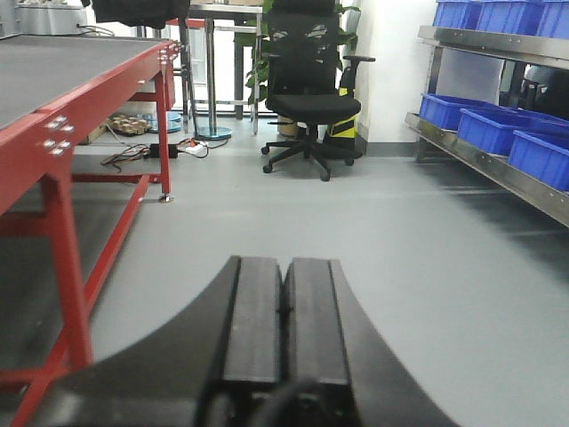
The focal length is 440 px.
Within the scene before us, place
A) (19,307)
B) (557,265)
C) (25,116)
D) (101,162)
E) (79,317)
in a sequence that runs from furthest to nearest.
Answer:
(101,162)
(557,265)
(19,307)
(79,317)
(25,116)

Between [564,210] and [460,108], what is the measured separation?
81.1 centimetres

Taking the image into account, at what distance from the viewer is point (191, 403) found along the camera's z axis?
0.209 feet

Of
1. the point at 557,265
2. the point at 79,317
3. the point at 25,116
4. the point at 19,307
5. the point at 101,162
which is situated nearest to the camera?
the point at 25,116

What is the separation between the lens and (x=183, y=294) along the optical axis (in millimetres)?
1571

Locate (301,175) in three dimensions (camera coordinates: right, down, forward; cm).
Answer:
(16.7, -11.0, 264.2)

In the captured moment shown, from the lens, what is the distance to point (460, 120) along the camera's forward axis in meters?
2.293

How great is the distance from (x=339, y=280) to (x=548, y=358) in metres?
1.606

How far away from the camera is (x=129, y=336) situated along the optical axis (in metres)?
1.378

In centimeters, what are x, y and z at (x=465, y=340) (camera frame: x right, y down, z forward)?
(62.2, 47.6, 143.6)

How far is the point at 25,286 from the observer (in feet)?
5.027

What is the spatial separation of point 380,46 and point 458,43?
0.566 m

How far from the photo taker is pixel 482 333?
147.1 cm

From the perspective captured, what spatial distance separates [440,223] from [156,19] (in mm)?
1716

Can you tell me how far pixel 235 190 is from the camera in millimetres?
2383

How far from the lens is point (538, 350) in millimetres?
1412

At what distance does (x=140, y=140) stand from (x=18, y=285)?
156.4 centimetres

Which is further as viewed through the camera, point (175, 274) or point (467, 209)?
point (467, 209)

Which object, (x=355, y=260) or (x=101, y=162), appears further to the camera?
(x=101, y=162)

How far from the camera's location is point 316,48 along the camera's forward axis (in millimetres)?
2744

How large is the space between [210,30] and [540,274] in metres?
2.406

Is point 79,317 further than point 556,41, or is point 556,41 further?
point 556,41

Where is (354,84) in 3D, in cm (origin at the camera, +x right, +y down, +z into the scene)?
(50.4, -68.5, 276.3)
